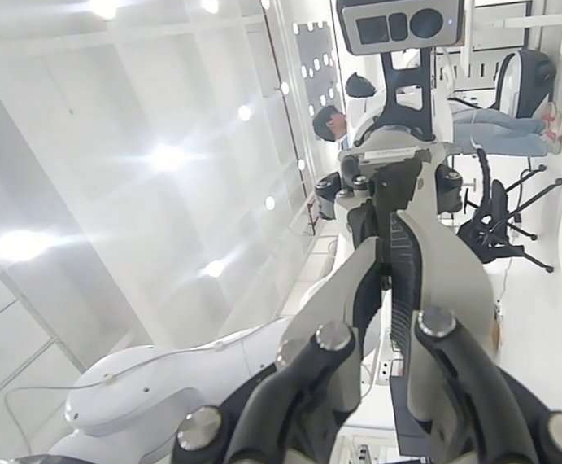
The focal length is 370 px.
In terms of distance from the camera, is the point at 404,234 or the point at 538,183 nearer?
the point at 404,234

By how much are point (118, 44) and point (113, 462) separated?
17.267 ft

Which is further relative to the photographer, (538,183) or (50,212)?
(50,212)

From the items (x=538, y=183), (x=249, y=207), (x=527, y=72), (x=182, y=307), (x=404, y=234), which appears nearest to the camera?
(x=404, y=234)

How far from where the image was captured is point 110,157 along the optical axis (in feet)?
15.995

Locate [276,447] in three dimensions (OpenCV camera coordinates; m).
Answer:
(0.000, 0.038, 0.066)

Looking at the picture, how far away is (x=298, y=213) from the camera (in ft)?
23.687

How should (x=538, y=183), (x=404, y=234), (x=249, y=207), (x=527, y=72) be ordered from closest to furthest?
1. (x=404, y=234)
2. (x=527, y=72)
3. (x=538, y=183)
4. (x=249, y=207)

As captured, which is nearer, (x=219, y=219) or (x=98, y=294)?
(x=98, y=294)

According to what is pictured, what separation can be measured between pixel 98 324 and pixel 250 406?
569.6 cm

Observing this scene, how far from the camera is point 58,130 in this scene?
455.3 cm

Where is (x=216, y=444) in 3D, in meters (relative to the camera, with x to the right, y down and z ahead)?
(-0.010, 0.039, 0.072)

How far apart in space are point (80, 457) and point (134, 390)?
7.3 cm

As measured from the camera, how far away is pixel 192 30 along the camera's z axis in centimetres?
557.5

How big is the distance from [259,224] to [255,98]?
6.901ft

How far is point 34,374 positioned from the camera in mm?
4881

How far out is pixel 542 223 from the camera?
2301 millimetres

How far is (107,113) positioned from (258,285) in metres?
3.183

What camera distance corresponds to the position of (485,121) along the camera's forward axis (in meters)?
2.167

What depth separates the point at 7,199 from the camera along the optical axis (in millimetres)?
4613

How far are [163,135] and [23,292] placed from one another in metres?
2.281

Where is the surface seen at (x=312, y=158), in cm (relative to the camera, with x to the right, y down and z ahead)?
(71.1, -145.0, 728.6)

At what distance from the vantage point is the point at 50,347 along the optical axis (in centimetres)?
498.5
